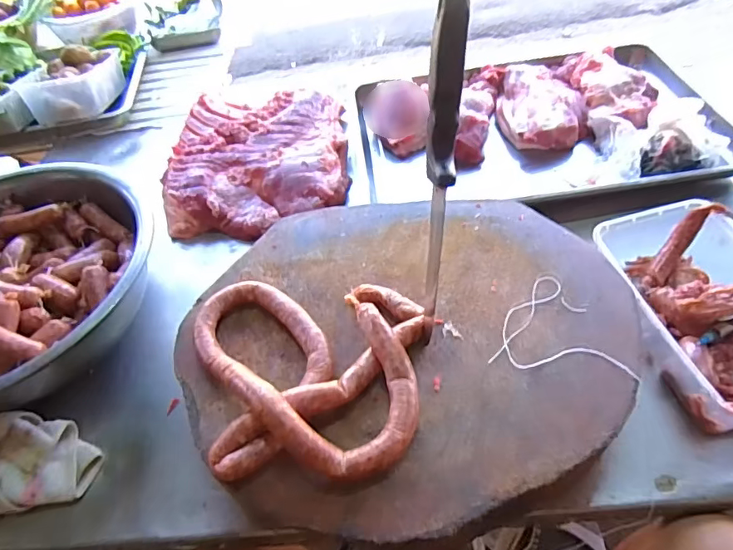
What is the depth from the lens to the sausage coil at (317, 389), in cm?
45.4
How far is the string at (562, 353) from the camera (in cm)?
49.0
